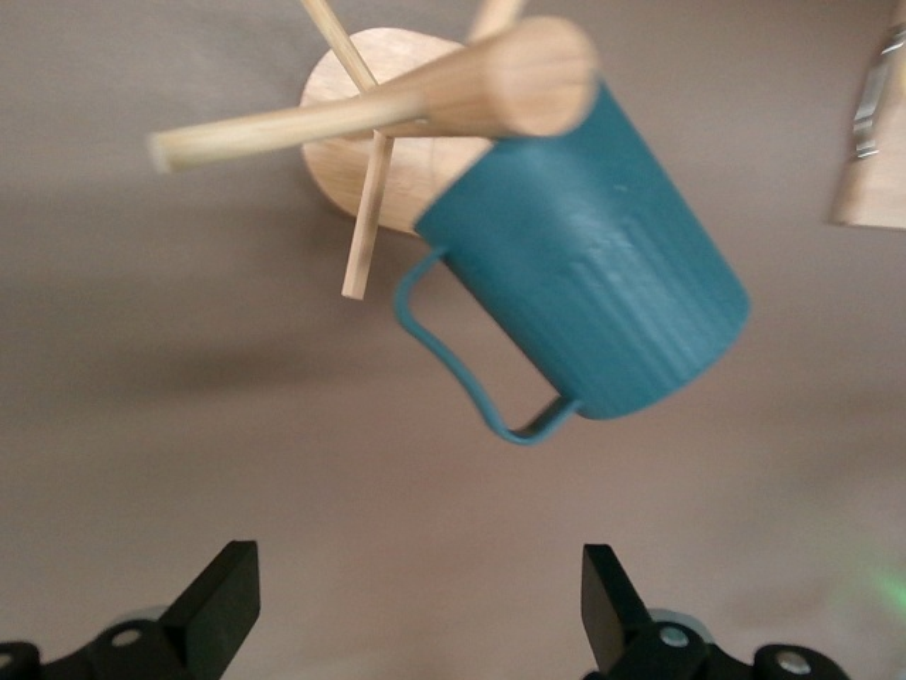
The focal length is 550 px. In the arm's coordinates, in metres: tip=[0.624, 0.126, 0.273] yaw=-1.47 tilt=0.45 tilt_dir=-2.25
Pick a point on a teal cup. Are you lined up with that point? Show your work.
Teal cup: at (568, 233)
Going straight down, the gripper lands at: (320, 293)
Offset right in the picture ≈ 0.055 m
Offset up in the picture ≈ 0.088 m
Picture right, in the arm's axes = (cos(yaw), sin(yaw)) = (cos(-1.47), sin(-1.47)) = (0.101, -0.995)
Picture up, in the arm's axes = (-sin(yaw), cos(yaw)) = (0.995, 0.101)
Move = offset right * picture right + offset up * picture up = 0.055 * (0.101, -0.995) + 0.088 * (0.995, 0.101) = (0.093, -0.046) m
New position = tip + move = (0.624, 0.126) + (0.093, -0.046) = (0.717, 0.080) m
Length of the move = sqrt(0.093^2 + (-0.046)^2) = 0.104 m
Lined up (within 0.02 m)? 0.104 >= 0.02, so no
